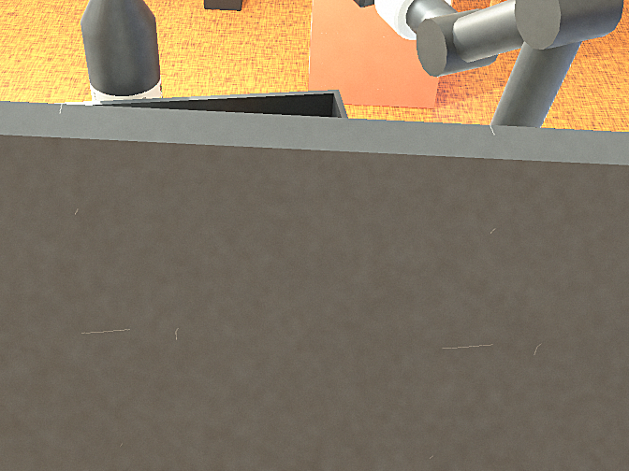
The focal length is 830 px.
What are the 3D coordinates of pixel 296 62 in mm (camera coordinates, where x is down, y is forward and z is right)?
(-539, 2566, -57)

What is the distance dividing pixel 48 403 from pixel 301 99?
676 mm

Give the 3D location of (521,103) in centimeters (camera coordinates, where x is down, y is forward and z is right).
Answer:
(-12.4, 77.4, 19.4)

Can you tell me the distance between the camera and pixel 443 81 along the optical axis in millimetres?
2528

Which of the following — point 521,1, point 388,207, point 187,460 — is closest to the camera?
point 388,207

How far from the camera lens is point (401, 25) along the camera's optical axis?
92.6 cm

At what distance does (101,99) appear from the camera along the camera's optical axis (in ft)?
3.336

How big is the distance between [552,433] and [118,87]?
2.447 ft

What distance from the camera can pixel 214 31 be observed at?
2678 millimetres

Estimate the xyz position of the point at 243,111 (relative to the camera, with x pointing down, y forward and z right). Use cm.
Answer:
(-15.1, 100.5, -8.6)

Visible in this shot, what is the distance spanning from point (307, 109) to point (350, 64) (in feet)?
4.400

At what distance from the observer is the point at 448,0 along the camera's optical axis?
932 mm

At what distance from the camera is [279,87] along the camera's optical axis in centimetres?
245.8

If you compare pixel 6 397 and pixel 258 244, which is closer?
pixel 258 244

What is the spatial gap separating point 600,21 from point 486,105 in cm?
178.2

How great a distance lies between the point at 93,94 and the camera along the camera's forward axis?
1.027 m

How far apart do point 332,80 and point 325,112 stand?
53.44 inches

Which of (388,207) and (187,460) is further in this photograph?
(187,460)

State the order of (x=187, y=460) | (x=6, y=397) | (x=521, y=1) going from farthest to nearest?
(x=521, y=1) > (x=187, y=460) > (x=6, y=397)

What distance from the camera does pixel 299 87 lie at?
246.4 cm

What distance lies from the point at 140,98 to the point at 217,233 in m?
0.747

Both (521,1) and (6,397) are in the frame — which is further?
(521,1)

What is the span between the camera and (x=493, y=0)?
2582 mm
